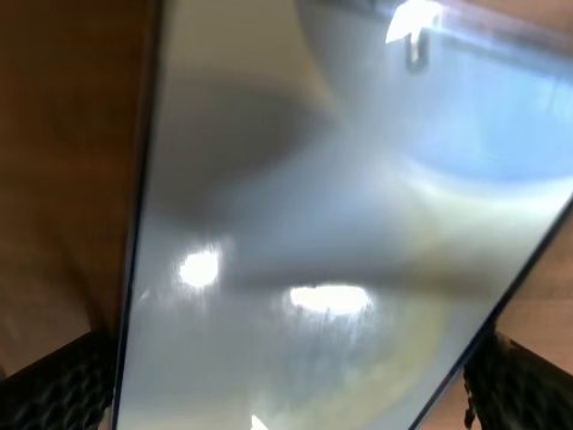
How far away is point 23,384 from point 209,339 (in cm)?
3.7

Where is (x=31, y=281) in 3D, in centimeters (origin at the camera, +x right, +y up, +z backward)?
(-5.8, -1.5, -8.6)

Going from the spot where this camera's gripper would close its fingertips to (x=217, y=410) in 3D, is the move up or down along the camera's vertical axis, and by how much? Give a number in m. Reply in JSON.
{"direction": "down", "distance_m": 0.018}

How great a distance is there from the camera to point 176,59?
6.4 centimetres

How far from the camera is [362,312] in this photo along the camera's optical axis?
0.087 metres

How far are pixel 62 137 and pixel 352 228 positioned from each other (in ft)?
0.188

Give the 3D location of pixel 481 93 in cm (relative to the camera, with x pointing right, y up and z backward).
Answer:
(3.3, 2.1, -6.6)

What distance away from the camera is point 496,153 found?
71 millimetres

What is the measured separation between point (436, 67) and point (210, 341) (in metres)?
0.074

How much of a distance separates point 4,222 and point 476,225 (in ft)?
0.317

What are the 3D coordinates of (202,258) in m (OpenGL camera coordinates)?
(-0.018, -0.009, -0.081)

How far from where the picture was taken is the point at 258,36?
2.44 inches

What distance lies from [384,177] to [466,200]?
1.7 centimetres

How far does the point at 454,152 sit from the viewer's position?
7.1 centimetres

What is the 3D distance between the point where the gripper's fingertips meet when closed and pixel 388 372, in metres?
0.028

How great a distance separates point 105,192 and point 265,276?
0.036m

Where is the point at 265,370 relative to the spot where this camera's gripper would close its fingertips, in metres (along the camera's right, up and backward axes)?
(-0.002, -0.005, 0.000)

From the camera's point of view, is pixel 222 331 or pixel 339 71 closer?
pixel 339 71

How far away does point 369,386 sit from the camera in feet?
0.322

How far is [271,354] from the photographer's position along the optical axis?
3.65 inches

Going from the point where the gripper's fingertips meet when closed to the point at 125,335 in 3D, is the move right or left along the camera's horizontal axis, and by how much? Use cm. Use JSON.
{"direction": "left", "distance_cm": 3.5}

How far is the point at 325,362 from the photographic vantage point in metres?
0.094

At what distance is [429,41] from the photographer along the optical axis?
6.2 cm

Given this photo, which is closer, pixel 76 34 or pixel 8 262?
pixel 76 34

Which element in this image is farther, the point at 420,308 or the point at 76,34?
the point at 420,308
